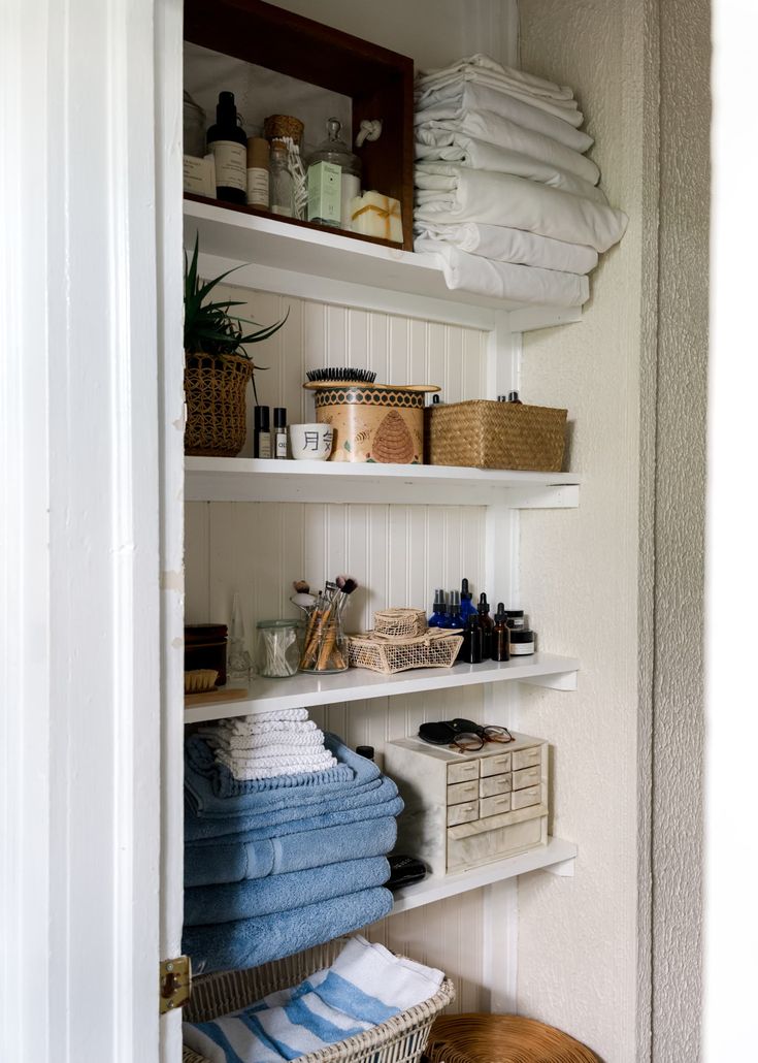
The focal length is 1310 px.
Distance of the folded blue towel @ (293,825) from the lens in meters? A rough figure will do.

1.9 m

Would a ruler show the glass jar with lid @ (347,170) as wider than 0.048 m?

yes

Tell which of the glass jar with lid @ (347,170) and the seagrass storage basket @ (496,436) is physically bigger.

the seagrass storage basket

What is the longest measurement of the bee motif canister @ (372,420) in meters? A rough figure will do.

0.2 m

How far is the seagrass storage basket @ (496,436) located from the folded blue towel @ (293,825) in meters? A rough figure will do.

0.7 m

